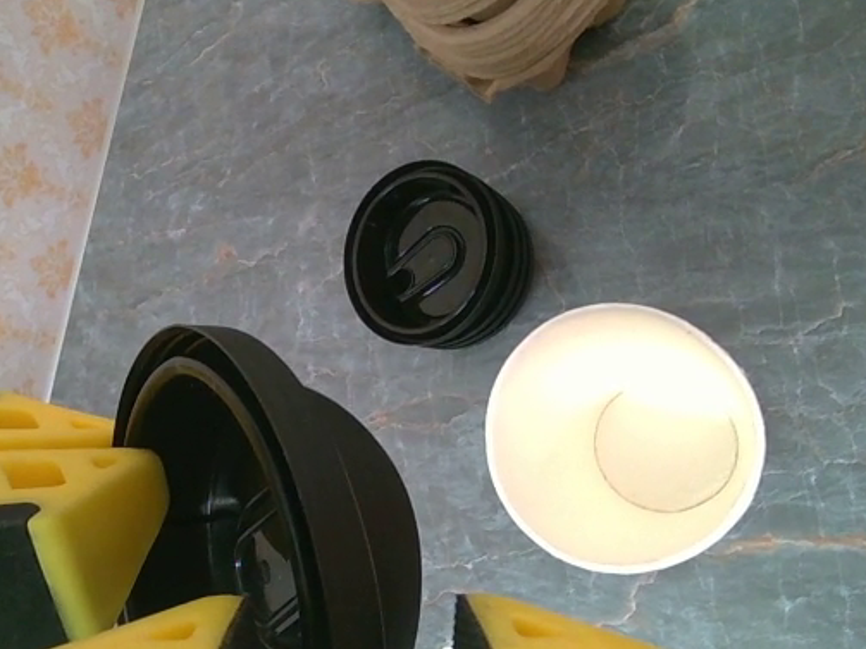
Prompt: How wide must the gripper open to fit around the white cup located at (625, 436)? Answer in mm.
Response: Probably around 88 millimetres.

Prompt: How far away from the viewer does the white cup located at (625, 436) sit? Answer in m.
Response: I'd estimate 0.316 metres.

